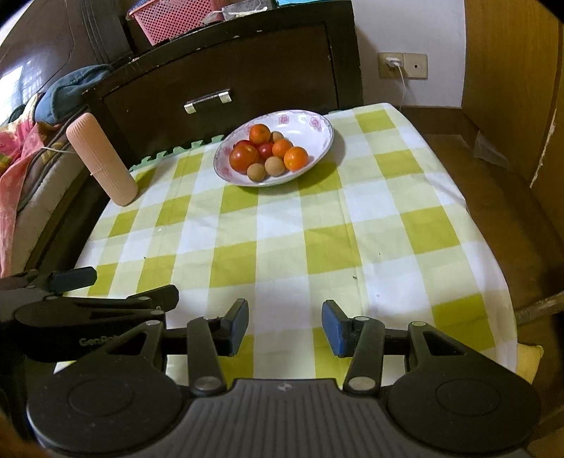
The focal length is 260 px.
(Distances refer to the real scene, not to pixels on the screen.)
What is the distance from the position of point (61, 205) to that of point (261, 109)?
1.432 ft

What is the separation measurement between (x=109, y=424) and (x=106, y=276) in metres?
0.384

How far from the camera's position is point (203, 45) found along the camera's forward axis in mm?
336

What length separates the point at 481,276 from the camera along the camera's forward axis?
211 mm

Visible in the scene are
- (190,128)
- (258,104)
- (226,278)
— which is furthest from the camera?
(190,128)

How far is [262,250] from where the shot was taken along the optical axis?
0.303m

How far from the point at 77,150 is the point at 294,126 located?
14.81 inches

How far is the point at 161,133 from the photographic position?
1.581 ft

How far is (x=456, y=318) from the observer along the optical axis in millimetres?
199

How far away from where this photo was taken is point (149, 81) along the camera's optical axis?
382 mm

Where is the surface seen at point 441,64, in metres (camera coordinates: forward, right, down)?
(0.609, 0.533, -0.607)

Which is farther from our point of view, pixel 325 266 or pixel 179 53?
pixel 179 53

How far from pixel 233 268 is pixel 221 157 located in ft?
0.635

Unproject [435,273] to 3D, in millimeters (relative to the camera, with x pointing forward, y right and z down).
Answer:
(230, 152, 29)

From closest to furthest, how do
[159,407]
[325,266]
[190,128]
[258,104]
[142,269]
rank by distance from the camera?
[159,407], [325,266], [142,269], [258,104], [190,128]

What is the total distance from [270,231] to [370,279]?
0.132 meters

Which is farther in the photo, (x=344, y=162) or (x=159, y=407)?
(x=344, y=162)

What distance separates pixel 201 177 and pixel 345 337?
1.273 feet

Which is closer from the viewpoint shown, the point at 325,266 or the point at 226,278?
the point at 325,266

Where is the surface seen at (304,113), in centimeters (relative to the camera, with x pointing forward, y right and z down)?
(39.6, 3.4, -21.7)

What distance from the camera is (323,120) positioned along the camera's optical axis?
36.9 centimetres

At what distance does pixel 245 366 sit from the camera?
0.745ft

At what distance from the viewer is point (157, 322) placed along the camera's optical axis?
3.39 inches
